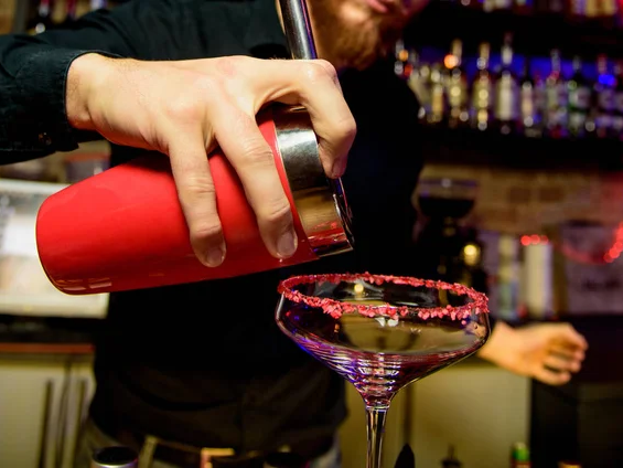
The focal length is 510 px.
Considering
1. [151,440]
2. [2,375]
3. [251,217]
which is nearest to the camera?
[251,217]

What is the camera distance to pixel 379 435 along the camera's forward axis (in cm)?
47

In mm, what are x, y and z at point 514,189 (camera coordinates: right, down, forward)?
(978, -215, 2466)

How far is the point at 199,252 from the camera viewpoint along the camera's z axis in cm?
44

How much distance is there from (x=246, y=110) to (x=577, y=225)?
2.33 meters

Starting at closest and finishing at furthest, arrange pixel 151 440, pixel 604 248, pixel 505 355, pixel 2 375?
pixel 151 440 → pixel 505 355 → pixel 2 375 → pixel 604 248

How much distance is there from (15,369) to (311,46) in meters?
1.54

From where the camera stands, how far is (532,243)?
2226 mm

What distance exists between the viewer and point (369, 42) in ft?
3.45

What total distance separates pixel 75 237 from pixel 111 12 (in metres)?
0.62

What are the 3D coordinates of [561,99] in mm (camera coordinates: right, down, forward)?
(1097, -587, 2243)

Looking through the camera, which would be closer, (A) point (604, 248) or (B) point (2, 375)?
(B) point (2, 375)

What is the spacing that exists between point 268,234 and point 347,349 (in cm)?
12

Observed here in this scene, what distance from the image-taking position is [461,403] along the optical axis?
1.86 metres

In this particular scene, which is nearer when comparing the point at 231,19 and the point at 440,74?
the point at 231,19

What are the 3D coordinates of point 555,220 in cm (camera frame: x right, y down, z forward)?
(120, -7, 252)

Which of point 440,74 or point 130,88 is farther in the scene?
point 440,74

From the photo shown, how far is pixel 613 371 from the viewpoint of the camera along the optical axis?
1.60 m

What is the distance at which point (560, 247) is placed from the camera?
7.76 ft

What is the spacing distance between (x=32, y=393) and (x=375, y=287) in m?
1.43

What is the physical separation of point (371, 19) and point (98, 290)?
779 mm

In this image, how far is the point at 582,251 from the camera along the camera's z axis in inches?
92.0

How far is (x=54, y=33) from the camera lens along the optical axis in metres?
0.81
